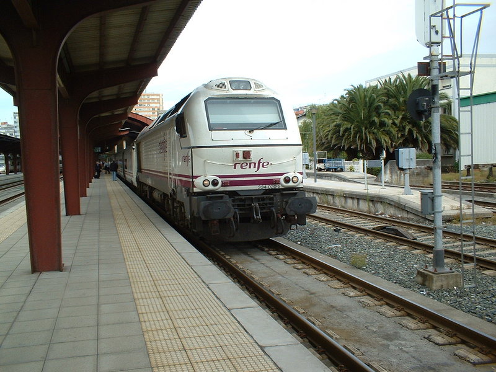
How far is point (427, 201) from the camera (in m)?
6.957
